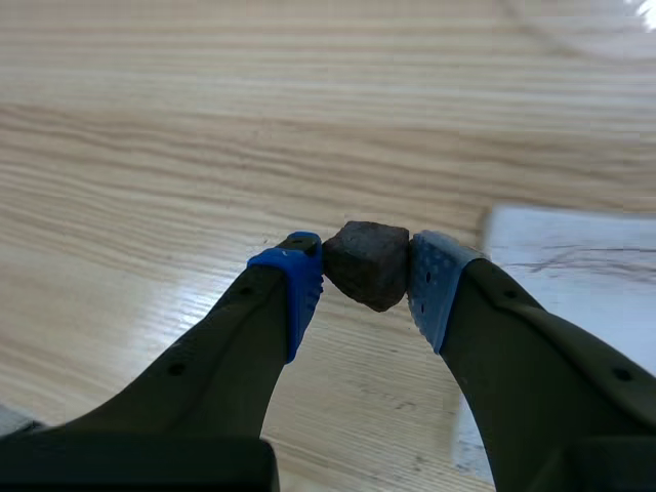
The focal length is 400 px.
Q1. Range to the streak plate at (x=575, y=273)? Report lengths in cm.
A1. Roughly 12.1 cm.

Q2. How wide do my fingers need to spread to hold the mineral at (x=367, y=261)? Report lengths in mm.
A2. Roughly 29 mm.

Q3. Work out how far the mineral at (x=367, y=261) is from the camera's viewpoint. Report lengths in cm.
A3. Roughly 12.7 cm.

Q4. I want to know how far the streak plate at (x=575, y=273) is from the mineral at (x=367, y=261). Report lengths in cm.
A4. Roughly 6.3 cm.

